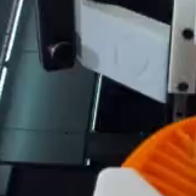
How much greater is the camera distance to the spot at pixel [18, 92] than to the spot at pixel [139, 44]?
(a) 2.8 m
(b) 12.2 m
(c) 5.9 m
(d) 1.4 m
(a) 2.8 m
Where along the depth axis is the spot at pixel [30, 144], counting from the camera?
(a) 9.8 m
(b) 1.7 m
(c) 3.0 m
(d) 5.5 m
(c) 3.0 m
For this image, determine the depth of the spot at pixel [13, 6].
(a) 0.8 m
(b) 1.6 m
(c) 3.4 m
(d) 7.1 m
(c) 3.4 m
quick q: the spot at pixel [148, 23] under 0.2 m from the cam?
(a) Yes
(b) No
(b) No
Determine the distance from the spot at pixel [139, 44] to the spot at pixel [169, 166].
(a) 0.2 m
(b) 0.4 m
(a) 0.2 m
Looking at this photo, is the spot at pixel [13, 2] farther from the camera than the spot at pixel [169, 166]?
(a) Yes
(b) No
(a) Yes
